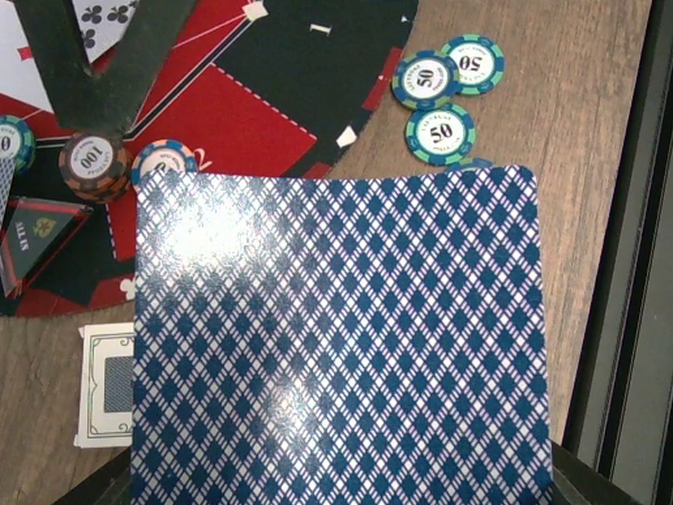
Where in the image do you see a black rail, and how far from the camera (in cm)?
(660, 281), 27.1 cm

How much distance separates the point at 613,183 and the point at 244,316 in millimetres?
276

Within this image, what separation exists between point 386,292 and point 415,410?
0.056ft

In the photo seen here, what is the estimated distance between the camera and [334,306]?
7.4 centimetres

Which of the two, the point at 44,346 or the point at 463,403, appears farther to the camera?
the point at 44,346

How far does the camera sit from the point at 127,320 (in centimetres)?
29.5

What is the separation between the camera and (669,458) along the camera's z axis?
25.2 centimetres

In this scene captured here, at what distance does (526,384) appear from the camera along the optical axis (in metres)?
0.072

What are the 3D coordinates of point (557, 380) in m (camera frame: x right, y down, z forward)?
(0.116, 0.067, 0.264)

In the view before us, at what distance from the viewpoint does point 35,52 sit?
11.8cm

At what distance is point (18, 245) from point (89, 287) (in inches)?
2.01

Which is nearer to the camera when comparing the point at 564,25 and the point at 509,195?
the point at 509,195

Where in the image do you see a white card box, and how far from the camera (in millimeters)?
(110, 382), 267 millimeters

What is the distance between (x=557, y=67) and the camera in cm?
30.5

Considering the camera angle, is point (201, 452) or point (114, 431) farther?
point (114, 431)

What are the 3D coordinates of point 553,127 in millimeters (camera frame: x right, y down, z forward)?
(126, -73, 297)

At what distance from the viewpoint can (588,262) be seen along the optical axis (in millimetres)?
277

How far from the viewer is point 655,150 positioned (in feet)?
0.952

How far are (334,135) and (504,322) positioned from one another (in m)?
0.247
